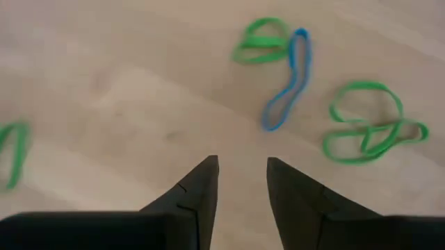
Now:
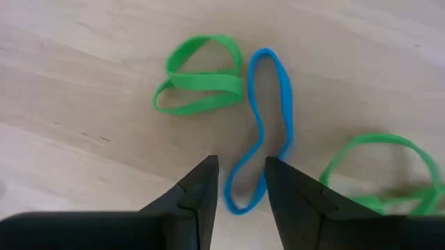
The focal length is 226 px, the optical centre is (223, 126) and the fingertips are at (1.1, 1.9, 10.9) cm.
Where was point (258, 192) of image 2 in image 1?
[284, 117]
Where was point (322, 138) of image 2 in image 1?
[329, 84]
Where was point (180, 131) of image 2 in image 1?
[246, 75]
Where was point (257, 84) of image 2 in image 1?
[294, 49]
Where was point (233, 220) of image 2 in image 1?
[264, 137]
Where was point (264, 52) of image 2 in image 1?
[300, 30]
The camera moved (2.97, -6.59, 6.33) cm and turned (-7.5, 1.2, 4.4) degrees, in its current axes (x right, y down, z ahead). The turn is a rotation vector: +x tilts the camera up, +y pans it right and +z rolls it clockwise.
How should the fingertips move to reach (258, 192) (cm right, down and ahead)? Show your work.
Match in image 1: (284, 117)
Lens distortion: small
Corrected for the turn = (284, 117) rotated by (7.5, -1.2, -4.4) degrees = (278, 83)
Shift in y = 83 − 192 = -109 px
Pixels from centre = 83 − 126 = -43 px
Depth = (focal length × move down − pixels from centre × move ahead) ÷ shift = (226 × (-6.59) − (-43) × 6.33) ÷ (-109) = (-1489.34 − (-272.19)) ÷ (-109) = -1217.15 ÷ (-109) = 11.2 cm
Right of the camera = (x − centre x) × depth ÷ focal length = (258 − 223) × 11.2 ÷ 226 = 1.7 cm
Down from the camera = (y − centre y) × depth ÷ focal length = (192 − 126) × 11.2 ÷ 226 = 3.3 cm
Offset = (right, down, depth) − fingertips = (1.7, 3.3, 11.2) − (1.1, 1.9, 10.9) = (0.6, 1.4, 0.3) cm
Between the fingers? maybe
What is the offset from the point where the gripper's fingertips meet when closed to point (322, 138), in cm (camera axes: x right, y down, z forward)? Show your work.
Match in image 1: (329, 84)
Lens distortion: small
Corrected for the turn = (329, 84) rotated by (7.5, -1.2, -4.4) degrees = (322, 45)
Shift in y = 45 − 138 = -93 px
Pixels from centre = 45 − 126 = -81 px
Depth = (focal length × move down − pixels from centre × move ahead) ÷ shift = (226 × (-6.59) − (-81) × 6.33) ÷ (-93) = (-1489.34 − (-512.73)) ÷ (-93) = -976.61 ÷ (-93) = 10.5 cm
Right of the camera = (x − centre x) × depth ÷ focal length = (322 − 223) × 10.5 ÷ 226 = 4.6 cm
Down from the camera = (y − centre y) × depth ÷ focal length = (138 − 126) × 10.5 ÷ 226 = 0.6 cm
Offset = (right, down, depth) − fingertips = (4.6, 0.6, 10.5) − (1.1, 1.9, 10.9) = (3.5, -1.3, -0.4) cm
Between the fingers? maybe
